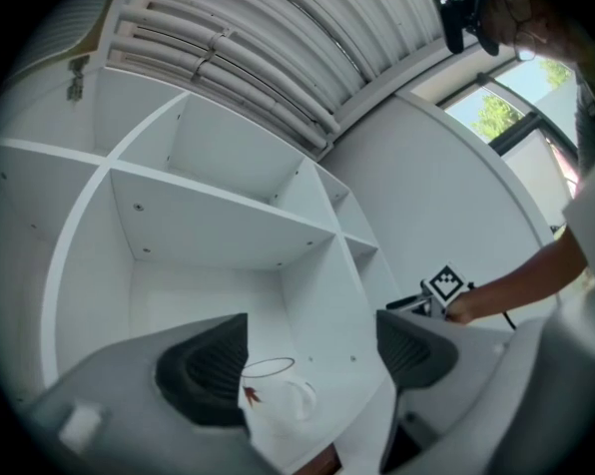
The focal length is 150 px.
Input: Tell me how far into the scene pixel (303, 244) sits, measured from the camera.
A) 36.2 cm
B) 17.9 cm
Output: A
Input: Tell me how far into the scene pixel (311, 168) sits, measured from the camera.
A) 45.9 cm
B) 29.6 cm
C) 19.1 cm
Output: A
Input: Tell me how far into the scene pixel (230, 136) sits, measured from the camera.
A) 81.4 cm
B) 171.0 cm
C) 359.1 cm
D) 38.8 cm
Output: D
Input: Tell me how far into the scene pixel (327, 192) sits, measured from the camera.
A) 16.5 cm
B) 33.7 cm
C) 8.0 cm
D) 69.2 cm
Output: D
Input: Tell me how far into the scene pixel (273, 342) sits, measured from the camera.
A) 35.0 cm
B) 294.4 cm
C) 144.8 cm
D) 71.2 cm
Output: A
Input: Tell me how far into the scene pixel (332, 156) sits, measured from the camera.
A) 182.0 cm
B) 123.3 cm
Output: B
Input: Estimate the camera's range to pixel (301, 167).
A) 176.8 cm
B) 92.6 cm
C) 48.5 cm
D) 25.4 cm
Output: C
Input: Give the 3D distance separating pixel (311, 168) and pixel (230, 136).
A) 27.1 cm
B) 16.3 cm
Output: A
